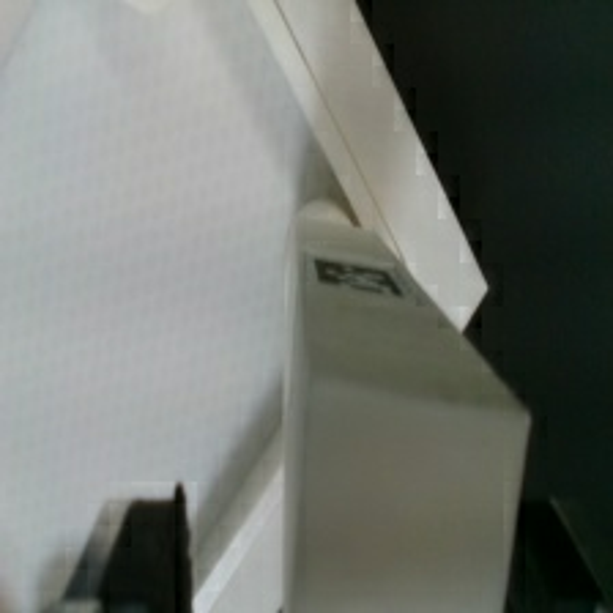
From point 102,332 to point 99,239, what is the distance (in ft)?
0.08

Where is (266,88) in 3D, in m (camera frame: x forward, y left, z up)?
(0.181, 0.019, 0.050)

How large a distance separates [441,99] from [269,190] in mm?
78

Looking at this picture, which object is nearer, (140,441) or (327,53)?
(327,53)

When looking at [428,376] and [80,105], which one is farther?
[80,105]

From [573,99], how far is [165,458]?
20.5cm

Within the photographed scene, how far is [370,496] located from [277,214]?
0.14 metres

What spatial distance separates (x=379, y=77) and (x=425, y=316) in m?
0.08

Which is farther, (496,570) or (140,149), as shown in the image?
(140,149)

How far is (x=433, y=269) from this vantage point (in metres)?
0.17

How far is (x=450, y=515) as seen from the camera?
0.06m

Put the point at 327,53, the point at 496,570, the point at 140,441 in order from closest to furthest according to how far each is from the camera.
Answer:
the point at 496,570, the point at 327,53, the point at 140,441

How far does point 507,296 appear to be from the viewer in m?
0.20

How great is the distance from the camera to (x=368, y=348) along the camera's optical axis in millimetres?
69

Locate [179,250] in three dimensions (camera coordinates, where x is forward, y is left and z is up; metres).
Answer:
(0.188, 0.057, 0.013)

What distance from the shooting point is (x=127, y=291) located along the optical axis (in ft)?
0.62

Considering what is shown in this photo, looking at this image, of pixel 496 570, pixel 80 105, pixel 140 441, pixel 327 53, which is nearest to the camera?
pixel 496 570

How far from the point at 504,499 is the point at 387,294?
41 millimetres

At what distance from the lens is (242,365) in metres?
0.20

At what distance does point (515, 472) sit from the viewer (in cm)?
6.1

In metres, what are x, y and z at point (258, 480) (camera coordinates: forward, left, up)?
(0.190, 0.023, -0.044)

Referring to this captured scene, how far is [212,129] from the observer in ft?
0.60

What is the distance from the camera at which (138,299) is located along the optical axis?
19.0 cm
